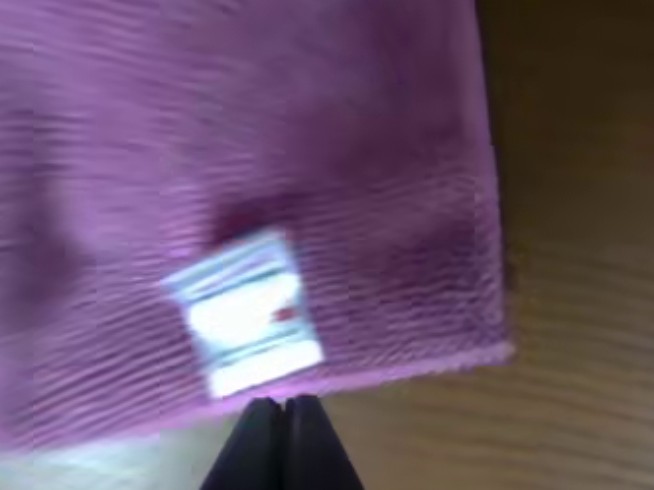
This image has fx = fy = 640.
For my lab report, what is the width of the small white tag? Say it as you would aloud.
=> Two centimetres.
Find the distance between the cloth near <30, 71> and the camera. Say it as you would aloud.
=> Eleven centimetres.
